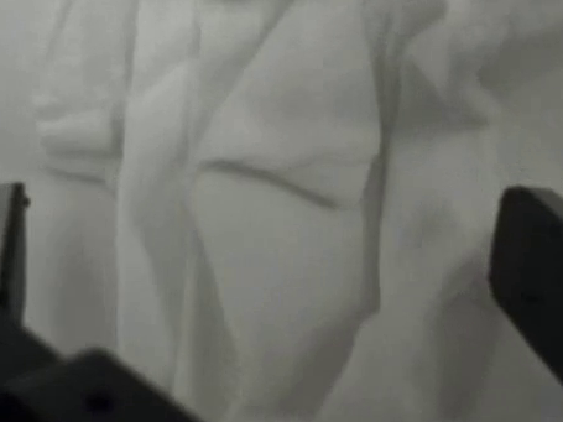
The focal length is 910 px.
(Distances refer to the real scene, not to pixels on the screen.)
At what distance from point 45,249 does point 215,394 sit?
61 mm

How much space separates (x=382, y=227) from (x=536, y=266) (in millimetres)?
30

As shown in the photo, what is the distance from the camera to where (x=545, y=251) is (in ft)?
0.53

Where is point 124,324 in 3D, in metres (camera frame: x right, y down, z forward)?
(-0.034, 0.025, 0.195)

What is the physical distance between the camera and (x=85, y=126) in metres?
0.20

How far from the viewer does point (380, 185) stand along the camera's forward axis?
182 millimetres

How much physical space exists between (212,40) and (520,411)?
3.57 inches

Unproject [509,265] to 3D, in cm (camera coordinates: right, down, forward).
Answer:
(3.8, 0.9, 17.2)

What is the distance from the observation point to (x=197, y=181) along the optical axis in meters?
0.18

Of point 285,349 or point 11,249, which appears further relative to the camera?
point 285,349

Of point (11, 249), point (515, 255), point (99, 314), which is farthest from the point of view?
point (99, 314)

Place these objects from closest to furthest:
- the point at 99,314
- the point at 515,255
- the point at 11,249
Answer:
1. the point at 11,249
2. the point at 515,255
3. the point at 99,314

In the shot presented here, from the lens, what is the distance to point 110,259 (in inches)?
8.70

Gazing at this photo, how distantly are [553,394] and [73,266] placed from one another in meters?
0.11

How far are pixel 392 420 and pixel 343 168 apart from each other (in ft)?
0.16

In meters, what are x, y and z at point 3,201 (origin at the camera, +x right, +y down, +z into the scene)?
(-0.045, -0.001, 0.143)

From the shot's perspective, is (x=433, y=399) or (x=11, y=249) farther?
(x=433, y=399)

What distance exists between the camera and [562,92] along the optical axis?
0.599 ft

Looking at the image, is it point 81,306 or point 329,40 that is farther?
point 81,306

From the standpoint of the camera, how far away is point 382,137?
0.18 meters

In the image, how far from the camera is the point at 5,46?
8.02 inches

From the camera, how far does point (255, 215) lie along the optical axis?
0.18 metres

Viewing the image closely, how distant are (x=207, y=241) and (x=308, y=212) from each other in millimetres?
20
